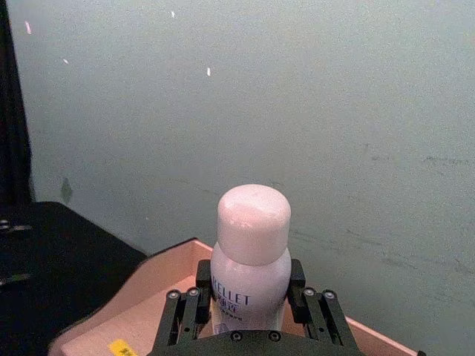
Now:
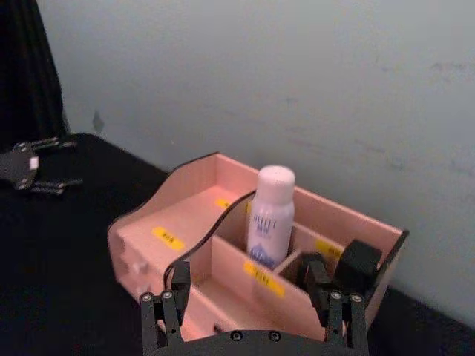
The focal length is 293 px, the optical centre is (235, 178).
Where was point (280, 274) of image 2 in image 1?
out of view
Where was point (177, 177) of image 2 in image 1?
[145, 271]
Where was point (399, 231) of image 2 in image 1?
[413, 354]
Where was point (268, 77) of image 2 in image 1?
[251, 158]
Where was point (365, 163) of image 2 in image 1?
[359, 256]
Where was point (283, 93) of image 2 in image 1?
[267, 175]
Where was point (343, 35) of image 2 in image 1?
[330, 123]
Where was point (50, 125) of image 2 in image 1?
[12, 191]
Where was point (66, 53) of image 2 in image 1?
[41, 119]
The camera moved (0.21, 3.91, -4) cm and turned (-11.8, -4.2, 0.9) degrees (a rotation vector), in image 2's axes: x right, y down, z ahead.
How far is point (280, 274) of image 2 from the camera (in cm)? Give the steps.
Match in image 1: out of view, so can't triangulate
Depth ≈ 29.0 cm
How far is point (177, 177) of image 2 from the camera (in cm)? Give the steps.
Match in image 1: (145, 271)
Lens distortion: small
Corrected for the turn = (145, 271) rotated by (11.8, 4.2, -0.9) degrees = (172, 208)
Parallax in y = 208 - 177 = 31 px
Pixels from centre = 208 - 178 = 30 px
Depth = (focal length × move down - pixels from centre × move ahead) / parallax = (293 × 3.91 - 30 × (-4)) / 31 = (1145.63 - (-120)) / 31 = 1265.63 / 31 = 40.8 cm
